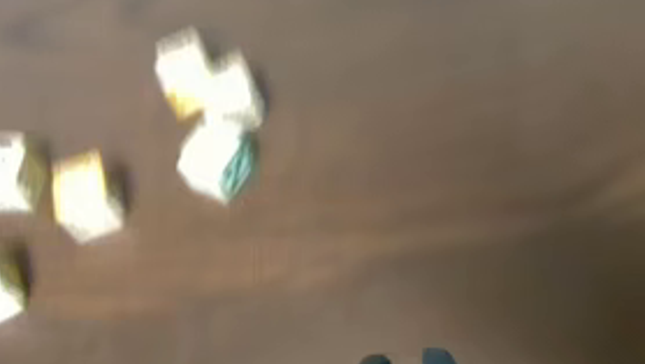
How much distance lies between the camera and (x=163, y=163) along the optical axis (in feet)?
1.644

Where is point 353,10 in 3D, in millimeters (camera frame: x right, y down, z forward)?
(23, -124, 536)

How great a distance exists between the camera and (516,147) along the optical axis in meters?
0.451

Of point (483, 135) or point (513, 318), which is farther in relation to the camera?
point (483, 135)

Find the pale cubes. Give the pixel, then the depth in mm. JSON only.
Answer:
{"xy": [207, 130], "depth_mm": 468}

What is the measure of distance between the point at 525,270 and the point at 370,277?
0.285ft

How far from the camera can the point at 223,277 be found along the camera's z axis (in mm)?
450

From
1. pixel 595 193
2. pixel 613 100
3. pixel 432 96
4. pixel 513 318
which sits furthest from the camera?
pixel 432 96

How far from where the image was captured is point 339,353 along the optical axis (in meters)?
0.411

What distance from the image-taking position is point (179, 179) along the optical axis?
49.2cm

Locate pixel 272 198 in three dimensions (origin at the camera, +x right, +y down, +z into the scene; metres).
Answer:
(-0.029, 0.009, 0.470)

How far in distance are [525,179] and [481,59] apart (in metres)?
0.097

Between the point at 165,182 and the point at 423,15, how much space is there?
20.8cm

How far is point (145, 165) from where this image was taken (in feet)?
1.651

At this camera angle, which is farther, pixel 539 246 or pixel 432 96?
pixel 432 96

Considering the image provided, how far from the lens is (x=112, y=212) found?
1.522 ft

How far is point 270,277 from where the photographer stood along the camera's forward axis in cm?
44.3

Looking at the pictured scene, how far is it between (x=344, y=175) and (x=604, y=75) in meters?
0.178
